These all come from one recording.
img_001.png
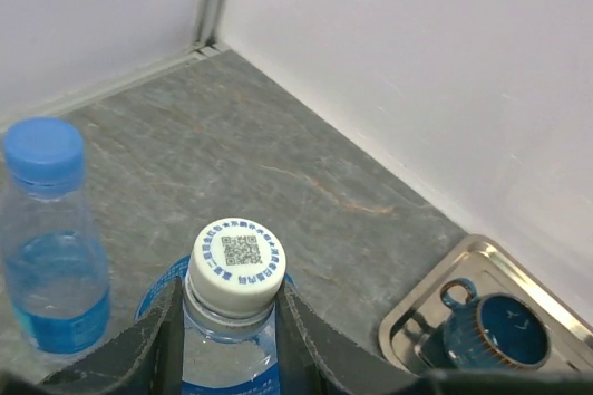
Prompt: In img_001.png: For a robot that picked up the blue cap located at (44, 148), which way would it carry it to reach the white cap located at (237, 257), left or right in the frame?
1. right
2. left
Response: 1. right

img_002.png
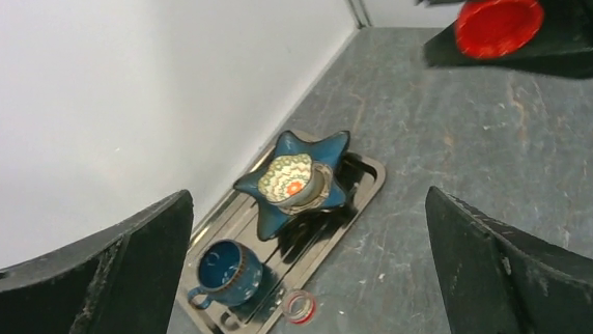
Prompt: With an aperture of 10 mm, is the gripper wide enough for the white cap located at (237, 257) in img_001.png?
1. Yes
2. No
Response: 2. No

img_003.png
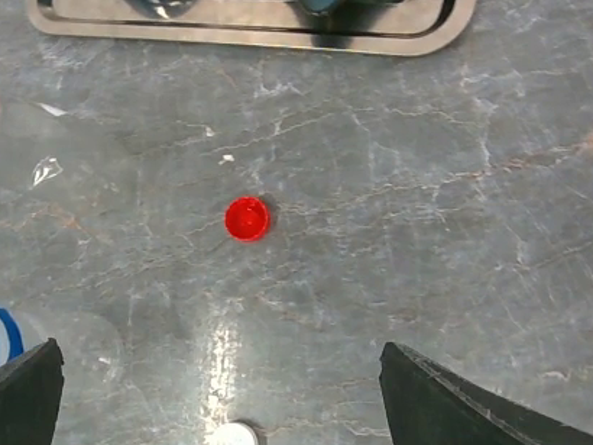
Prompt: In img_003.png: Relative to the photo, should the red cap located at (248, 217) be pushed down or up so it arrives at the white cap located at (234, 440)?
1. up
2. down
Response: 2. down

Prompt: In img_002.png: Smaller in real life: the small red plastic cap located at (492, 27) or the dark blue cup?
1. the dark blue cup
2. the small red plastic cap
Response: 2. the small red plastic cap

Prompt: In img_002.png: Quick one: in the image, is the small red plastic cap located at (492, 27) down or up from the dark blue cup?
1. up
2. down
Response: 1. up

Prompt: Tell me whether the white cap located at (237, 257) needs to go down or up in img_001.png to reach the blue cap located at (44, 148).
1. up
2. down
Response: 1. up

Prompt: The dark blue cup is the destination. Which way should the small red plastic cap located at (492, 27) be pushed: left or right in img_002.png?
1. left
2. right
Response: 1. left

